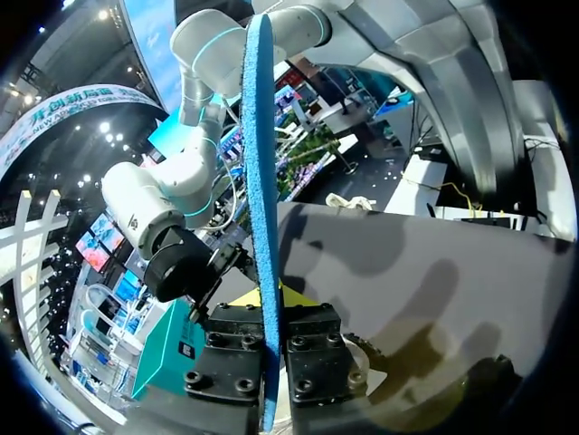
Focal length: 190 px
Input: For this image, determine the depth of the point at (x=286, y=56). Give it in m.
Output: Close to 0.272 m.
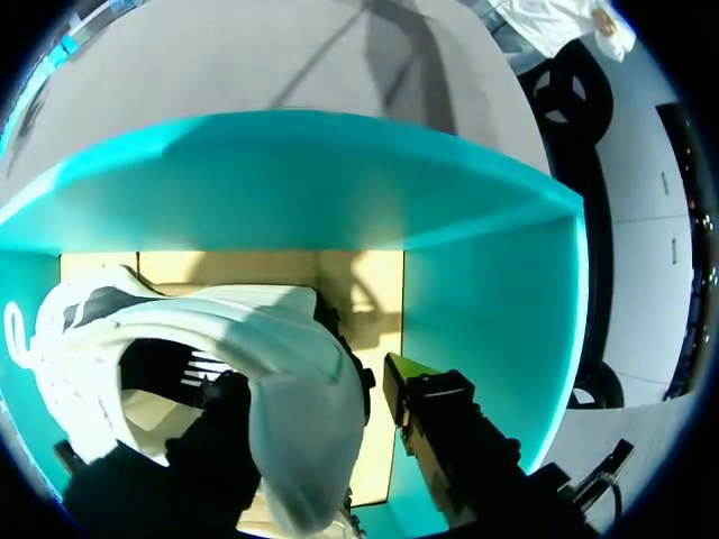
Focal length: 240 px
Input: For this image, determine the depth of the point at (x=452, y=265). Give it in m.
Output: Close to 0.117 m.
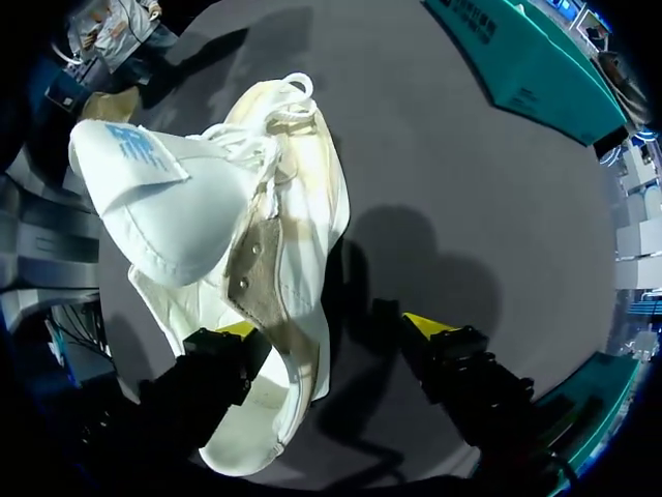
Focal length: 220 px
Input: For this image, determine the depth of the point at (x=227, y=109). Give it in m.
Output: Close to 0.210 m.
